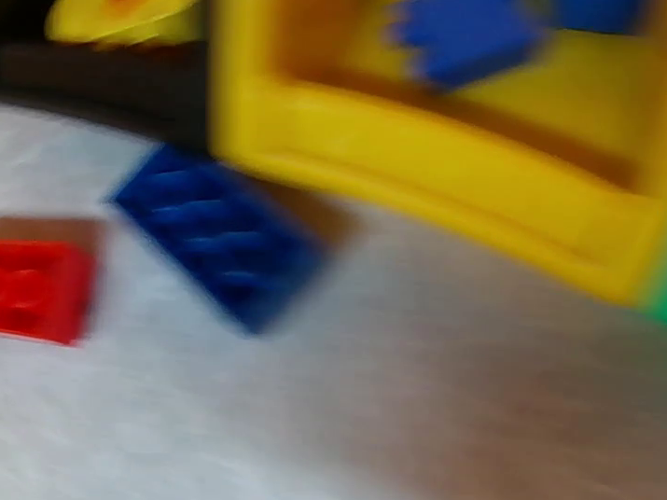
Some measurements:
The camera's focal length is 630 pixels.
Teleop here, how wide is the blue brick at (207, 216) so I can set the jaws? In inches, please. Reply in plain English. Width-wise, the blue brick at (207, 216) comes in at 1.2 in.
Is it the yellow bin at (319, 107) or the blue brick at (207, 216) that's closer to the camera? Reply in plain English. Between the blue brick at (207, 216) and the yellow bin at (319, 107), the nearer to the camera turns out to be the yellow bin.
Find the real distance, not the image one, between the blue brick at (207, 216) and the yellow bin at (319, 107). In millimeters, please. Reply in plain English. The Euclidean distance from the blue brick at (207, 216) to the yellow bin at (319, 107) measures 50 mm.
